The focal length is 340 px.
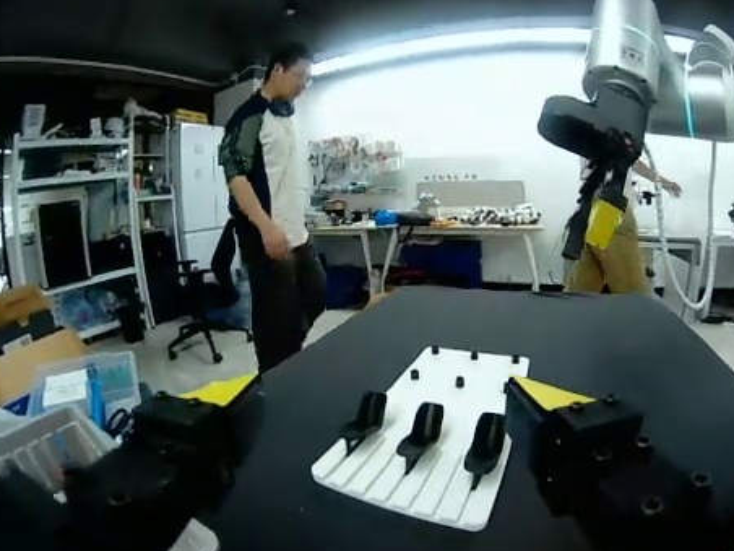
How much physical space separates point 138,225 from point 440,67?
329.0 centimetres

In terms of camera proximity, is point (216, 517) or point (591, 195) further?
point (591, 195)

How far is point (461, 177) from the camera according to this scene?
308.4 cm

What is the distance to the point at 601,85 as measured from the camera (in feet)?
0.837

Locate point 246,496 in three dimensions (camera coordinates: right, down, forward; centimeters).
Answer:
(-10.9, 19.6, 24.4)

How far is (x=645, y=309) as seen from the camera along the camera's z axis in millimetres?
561

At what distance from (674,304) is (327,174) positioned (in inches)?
148.86

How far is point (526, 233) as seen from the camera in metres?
2.527

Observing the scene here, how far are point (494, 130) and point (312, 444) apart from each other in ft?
10.590

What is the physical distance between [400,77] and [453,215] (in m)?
1.630

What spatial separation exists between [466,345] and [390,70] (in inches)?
140.80

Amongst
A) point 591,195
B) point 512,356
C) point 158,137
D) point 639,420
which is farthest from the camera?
point 158,137

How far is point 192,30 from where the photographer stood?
2760 millimetres

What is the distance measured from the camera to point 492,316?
652 mm

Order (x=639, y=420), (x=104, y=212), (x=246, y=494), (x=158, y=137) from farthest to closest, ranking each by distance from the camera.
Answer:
(x=158, y=137) > (x=104, y=212) > (x=246, y=494) > (x=639, y=420)

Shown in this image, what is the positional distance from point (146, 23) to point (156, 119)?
3.882 ft

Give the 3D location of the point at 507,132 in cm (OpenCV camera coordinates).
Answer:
(130.4, -132.9, 281.2)

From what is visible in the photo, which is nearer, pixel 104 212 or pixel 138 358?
pixel 138 358

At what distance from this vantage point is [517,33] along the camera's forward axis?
7.064 feet

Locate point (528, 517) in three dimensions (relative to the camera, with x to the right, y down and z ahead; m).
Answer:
(0.121, 0.194, 0.197)

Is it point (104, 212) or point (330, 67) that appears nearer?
point (104, 212)

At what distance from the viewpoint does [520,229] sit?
2.451m

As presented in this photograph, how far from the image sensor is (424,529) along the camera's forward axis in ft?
0.681
